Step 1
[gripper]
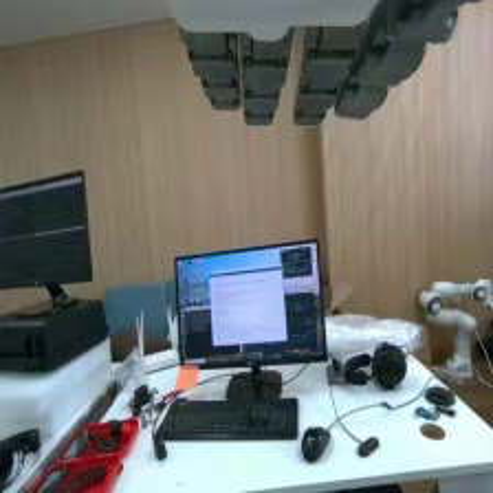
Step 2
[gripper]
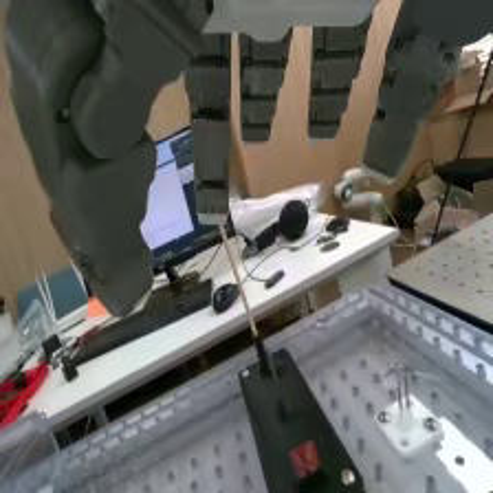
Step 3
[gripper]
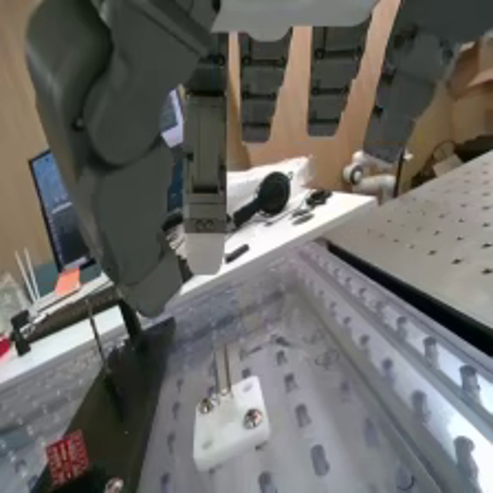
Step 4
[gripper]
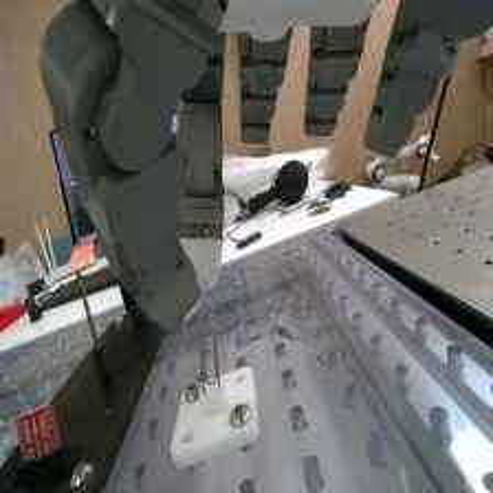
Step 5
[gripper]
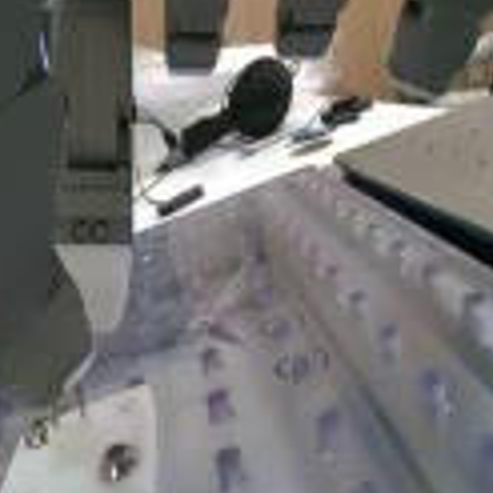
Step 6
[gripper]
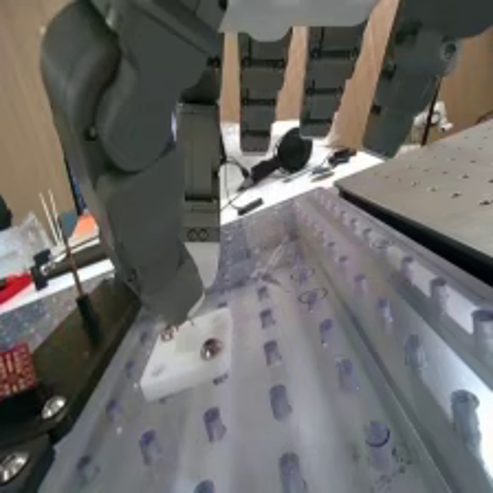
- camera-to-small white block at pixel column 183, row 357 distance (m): 0.13
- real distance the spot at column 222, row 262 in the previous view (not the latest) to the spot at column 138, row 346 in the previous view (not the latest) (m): 0.07
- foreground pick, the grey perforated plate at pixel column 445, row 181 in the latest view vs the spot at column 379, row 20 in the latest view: grey perforated plate at pixel column 445, row 181 in the latest view
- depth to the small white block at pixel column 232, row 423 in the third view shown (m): 0.16
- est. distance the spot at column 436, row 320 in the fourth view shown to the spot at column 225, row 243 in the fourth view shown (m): 0.66
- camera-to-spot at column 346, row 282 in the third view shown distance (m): 0.25
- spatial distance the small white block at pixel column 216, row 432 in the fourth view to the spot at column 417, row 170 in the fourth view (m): 3.09
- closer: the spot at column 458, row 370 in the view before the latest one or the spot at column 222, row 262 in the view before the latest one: spot at column 458, row 370 in the view before the latest one
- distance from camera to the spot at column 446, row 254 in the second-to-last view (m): 0.19
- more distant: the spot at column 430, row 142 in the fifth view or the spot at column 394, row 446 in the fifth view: spot at column 430, row 142 in the fifth view
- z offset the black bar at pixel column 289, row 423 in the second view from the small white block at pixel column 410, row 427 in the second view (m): 0.05
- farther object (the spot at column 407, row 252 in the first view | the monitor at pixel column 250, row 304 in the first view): spot at column 407, row 252 in the first view
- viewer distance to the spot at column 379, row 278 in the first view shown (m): 2.63
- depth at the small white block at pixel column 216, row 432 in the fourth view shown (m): 0.13
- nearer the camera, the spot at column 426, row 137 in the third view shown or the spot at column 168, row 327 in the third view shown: spot at column 168, row 327 in the third view shown
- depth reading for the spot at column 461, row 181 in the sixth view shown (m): 0.22
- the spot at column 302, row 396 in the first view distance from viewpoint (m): 1.04
